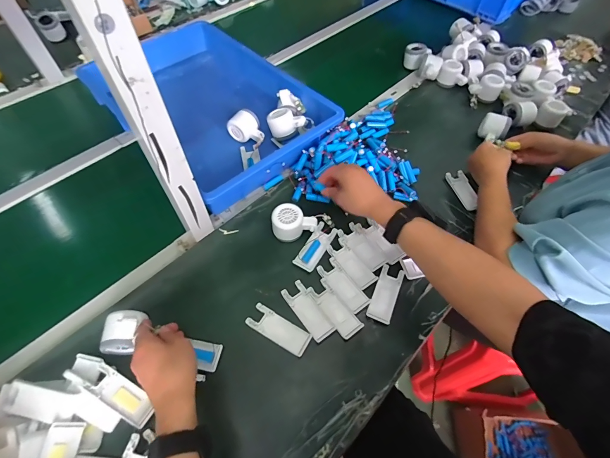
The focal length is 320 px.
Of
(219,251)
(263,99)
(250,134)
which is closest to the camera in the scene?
(219,251)

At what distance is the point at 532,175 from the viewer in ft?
2.374

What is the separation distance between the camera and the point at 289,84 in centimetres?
81.0

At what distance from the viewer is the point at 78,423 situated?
0.437 meters

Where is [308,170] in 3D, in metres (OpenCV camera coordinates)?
(0.008, -0.127, 0.684)

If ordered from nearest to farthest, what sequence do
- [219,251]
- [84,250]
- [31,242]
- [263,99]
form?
[219,251]
[263,99]
[31,242]
[84,250]

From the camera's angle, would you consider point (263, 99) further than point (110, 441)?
Yes

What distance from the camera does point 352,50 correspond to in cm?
148.6

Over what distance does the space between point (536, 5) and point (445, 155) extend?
0.960 metres

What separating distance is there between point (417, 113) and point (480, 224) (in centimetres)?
41.2

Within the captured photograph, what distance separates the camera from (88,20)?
28.0 cm

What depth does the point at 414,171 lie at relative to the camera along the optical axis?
2.331 ft

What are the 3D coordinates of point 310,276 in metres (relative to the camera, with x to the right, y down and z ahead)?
(0.010, 0.086, 0.571)

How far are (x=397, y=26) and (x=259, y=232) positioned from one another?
3.962 ft

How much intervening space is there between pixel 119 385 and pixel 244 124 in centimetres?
55.8

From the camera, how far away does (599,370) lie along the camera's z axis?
0.900 feet

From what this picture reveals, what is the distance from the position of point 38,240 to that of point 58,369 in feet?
3.558

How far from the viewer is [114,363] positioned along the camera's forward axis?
0.475 metres

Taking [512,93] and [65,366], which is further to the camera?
[512,93]

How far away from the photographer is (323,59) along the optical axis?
1.557 meters

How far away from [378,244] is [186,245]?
14.46 inches

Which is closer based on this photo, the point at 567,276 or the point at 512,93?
the point at 567,276

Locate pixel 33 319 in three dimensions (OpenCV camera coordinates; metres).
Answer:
(-1.026, 0.341, 1.201)
